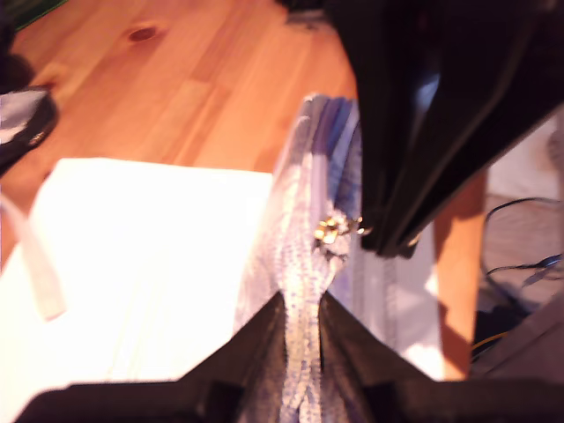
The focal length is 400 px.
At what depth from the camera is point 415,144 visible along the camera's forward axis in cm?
12.5

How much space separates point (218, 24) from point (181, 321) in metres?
0.313

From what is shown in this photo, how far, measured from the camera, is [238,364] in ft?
0.282

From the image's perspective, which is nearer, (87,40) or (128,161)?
(128,161)

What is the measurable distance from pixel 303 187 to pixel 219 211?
0.523 feet

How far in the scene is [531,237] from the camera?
1.214m

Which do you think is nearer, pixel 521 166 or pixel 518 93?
pixel 518 93

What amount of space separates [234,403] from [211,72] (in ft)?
1.184

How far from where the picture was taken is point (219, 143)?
13.32 inches

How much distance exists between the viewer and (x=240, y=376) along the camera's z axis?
0.081 m

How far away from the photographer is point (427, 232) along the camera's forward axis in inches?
11.60

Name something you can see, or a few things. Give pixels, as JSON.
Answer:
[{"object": "zip bag", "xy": [304, 221]}, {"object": "metal slider", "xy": [331, 228]}]

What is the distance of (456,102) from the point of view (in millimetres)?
112

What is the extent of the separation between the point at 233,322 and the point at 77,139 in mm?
213

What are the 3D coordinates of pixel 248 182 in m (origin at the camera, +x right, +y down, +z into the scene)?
(-0.032, -0.027, 0.317)

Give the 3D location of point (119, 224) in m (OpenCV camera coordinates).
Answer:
(-0.126, 0.006, 0.299)

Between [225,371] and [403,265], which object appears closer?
[225,371]

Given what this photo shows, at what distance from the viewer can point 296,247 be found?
136mm
